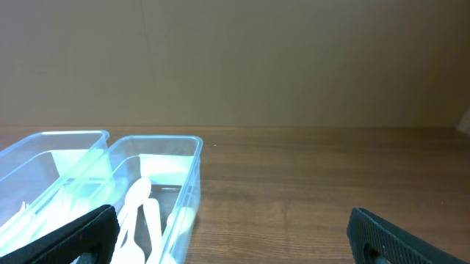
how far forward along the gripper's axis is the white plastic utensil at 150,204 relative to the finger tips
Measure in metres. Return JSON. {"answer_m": 0.197}
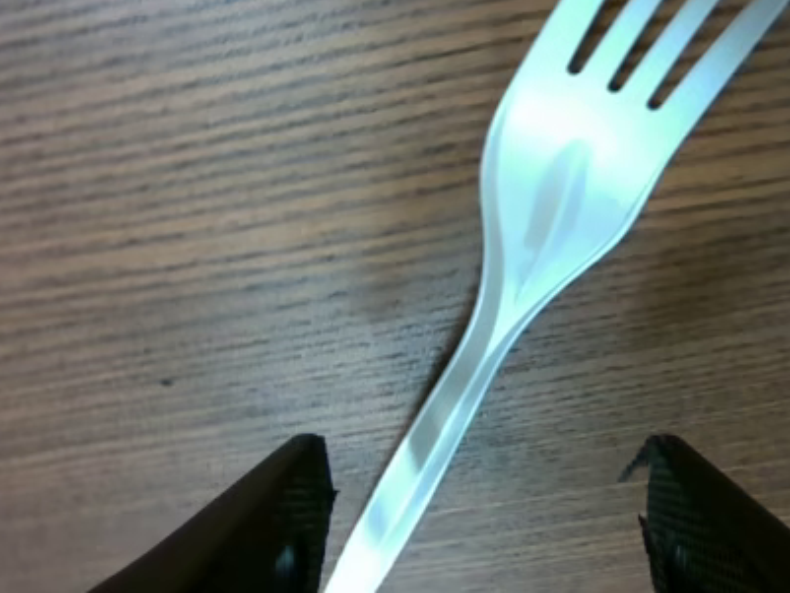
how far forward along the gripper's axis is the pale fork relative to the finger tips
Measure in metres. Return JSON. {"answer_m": 0.020}
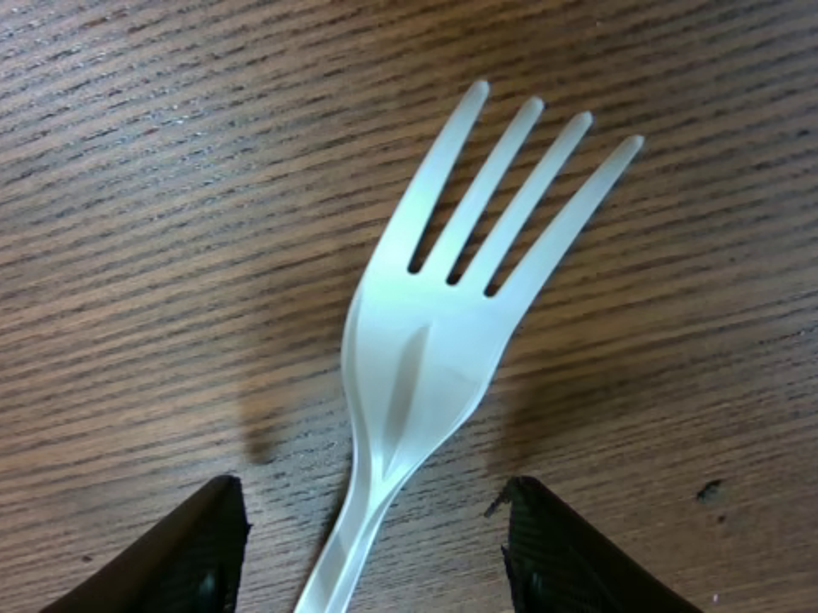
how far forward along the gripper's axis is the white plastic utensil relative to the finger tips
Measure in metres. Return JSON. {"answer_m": 0.010}
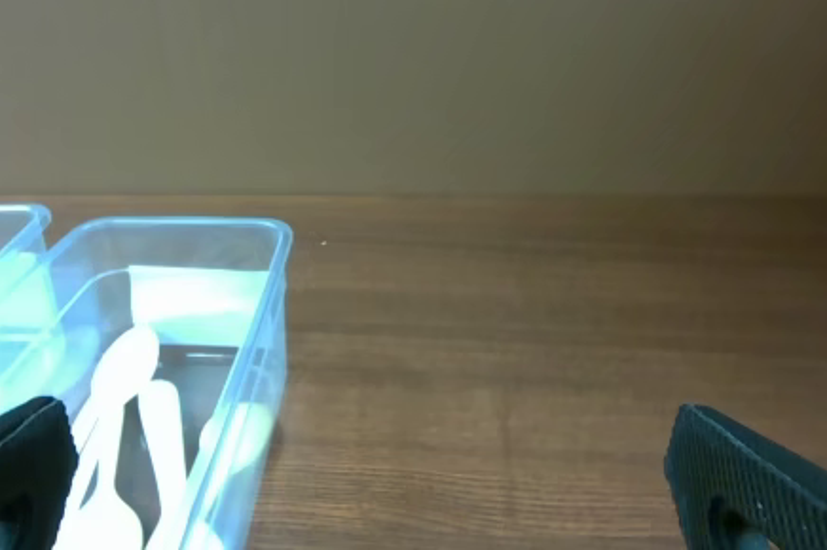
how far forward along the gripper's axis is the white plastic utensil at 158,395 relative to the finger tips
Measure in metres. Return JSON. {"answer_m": 0.199}
